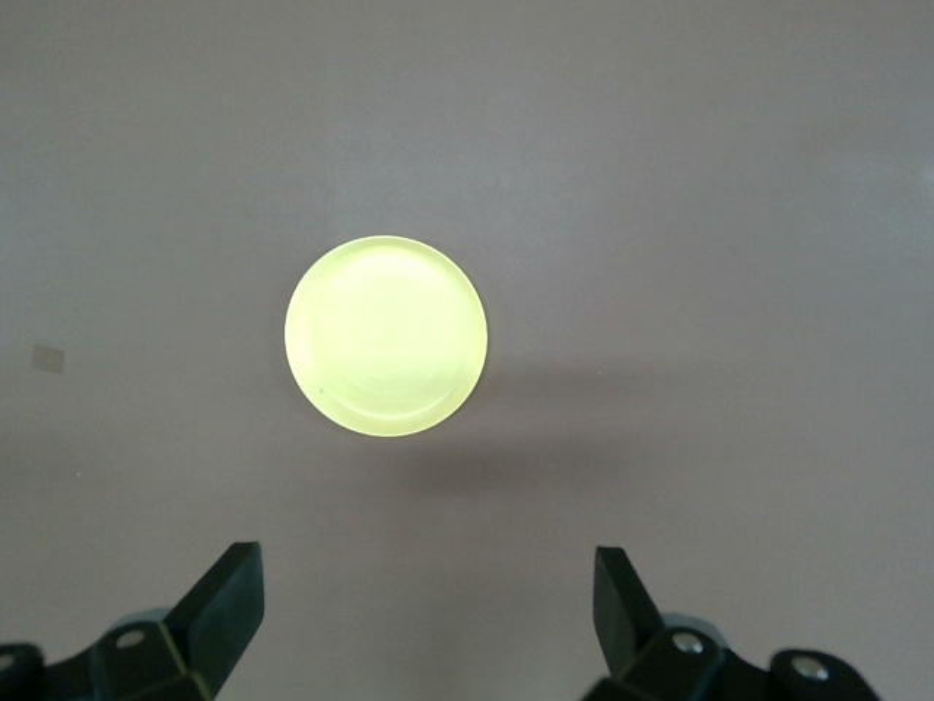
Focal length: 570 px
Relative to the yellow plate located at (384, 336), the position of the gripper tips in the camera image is lower.
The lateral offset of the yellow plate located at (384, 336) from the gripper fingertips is 6.7cm left.
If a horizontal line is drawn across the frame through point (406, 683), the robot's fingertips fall above it.
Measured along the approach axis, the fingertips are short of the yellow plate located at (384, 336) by 37.9cm.
